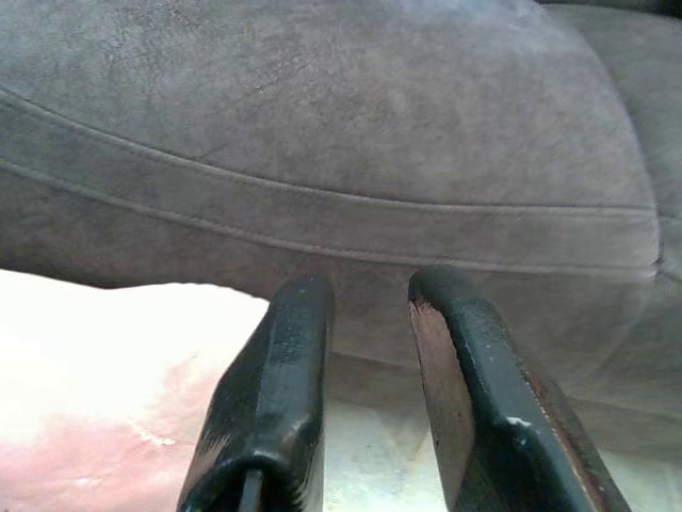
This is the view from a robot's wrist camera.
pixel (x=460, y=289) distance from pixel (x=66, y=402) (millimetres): 244
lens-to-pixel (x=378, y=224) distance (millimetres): 254
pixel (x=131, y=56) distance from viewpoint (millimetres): 243
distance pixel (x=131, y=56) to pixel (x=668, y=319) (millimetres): 368
